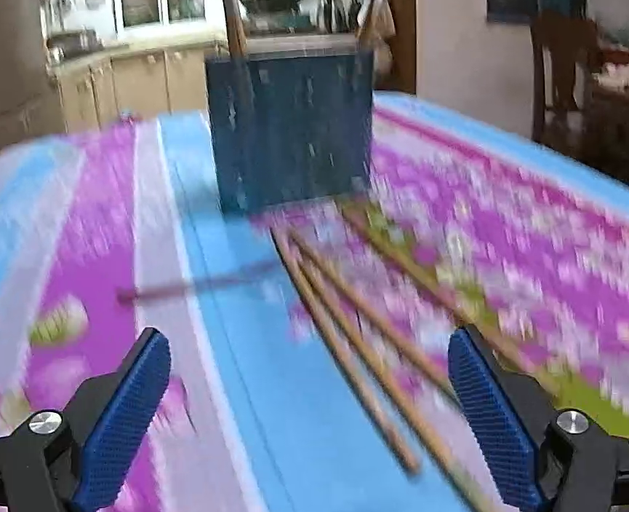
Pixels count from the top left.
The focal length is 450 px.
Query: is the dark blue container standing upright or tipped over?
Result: standing upright
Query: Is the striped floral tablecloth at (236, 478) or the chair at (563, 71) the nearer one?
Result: The striped floral tablecloth
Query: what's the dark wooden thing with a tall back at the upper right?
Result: a chair
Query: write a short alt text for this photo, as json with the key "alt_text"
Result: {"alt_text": "a robot gripper over a colorful striped floral tablecloth with thin wooden sticks and a dark blue container"}
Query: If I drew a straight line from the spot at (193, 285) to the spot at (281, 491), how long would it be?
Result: 0.167 m
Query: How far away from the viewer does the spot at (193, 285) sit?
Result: 0.298 m
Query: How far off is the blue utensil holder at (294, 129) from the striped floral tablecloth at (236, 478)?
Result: 0.272 m
